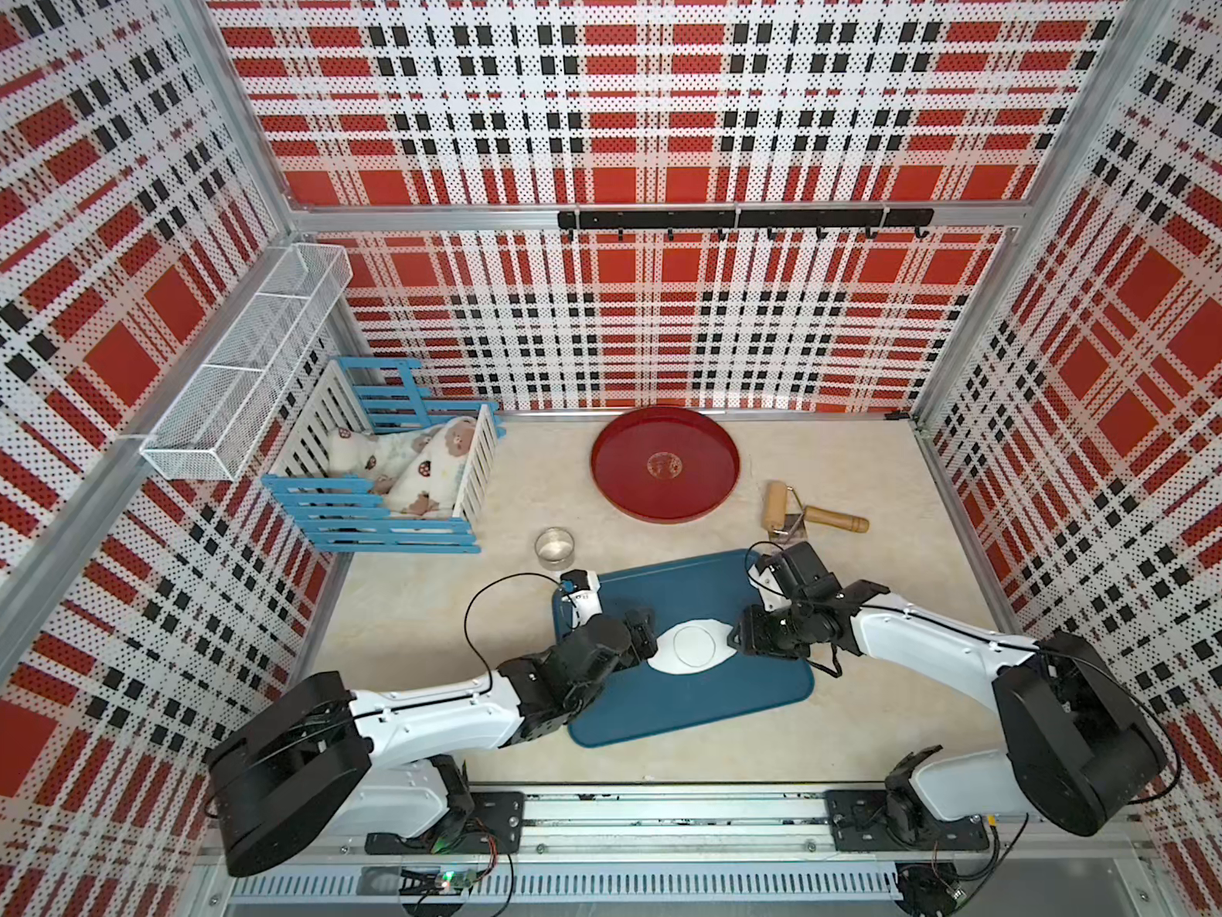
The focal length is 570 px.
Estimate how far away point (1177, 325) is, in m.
0.693
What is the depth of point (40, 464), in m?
0.544
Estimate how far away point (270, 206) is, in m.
0.879
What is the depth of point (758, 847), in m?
0.754
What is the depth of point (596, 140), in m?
0.842
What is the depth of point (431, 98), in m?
0.797
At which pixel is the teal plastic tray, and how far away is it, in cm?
(559, 621), 93.4 cm
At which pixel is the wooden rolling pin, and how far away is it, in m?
(784, 512), 1.053 m
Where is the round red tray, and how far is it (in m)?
(674, 465), 1.143 m
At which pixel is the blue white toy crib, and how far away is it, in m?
(361, 461), 1.054 m
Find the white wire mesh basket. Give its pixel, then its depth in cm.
(211, 427), 70.4 cm
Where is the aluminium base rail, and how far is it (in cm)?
(537, 844), 73.2 cm
